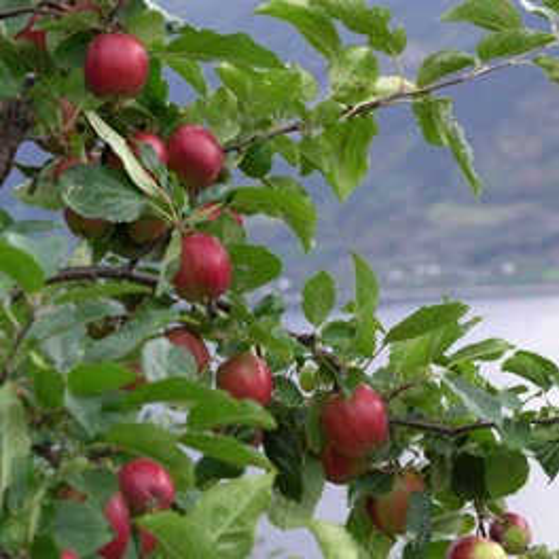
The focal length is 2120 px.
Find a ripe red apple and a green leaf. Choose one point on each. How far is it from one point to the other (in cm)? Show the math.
Ripe red apple: pixel (356, 422), depth: about 192.7 cm
Green leaf: pixel (221, 49), depth: about 188.4 cm
Difference across the image: about 35.5 cm
Depth difference = 192.7 - 188.4 = 4.3 cm
Total distance = sqrt(difference across the image^2 + depth difference^2) = sqrt(35.5^2 + 4.3^2) = 35.8 cm
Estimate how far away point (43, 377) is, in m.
1.507
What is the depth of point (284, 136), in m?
2.107
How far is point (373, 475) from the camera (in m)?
2.016
